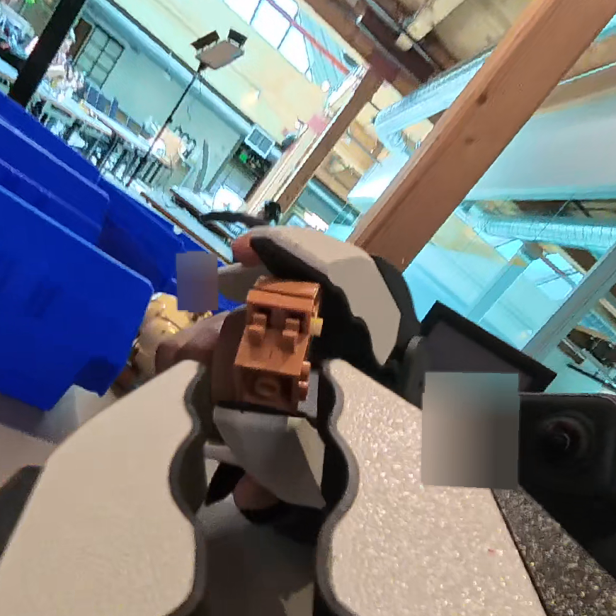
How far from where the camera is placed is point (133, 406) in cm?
10.4

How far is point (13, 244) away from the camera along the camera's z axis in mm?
274

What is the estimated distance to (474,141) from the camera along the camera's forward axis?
5.967 ft

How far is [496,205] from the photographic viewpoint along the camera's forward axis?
5.397 metres

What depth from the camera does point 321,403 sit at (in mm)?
121

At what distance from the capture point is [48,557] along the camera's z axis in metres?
0.069
